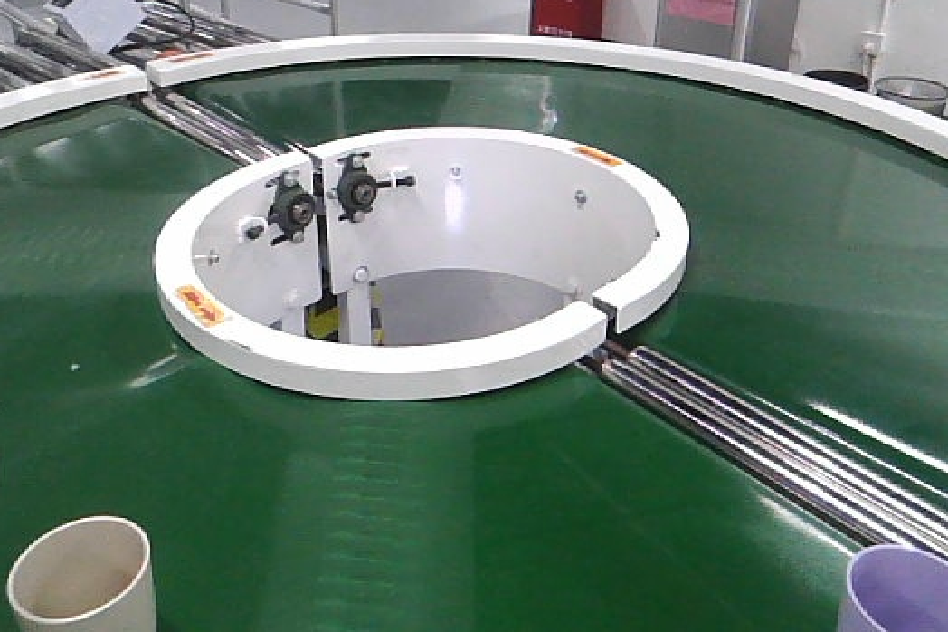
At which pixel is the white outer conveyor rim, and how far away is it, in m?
(947, 114), 3.283 m
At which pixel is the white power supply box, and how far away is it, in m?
(98, 6), 1.995 m
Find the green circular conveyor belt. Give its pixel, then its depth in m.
(831, 236), 1.156 m
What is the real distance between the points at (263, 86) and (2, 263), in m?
0.775
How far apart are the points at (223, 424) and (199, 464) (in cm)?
5.4
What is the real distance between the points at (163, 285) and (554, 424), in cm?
45.2
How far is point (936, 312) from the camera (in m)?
0.990
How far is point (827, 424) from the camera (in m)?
0.810
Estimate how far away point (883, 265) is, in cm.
107.2
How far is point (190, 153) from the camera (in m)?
1.400
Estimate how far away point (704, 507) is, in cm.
71.5
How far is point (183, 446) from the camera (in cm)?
78.3
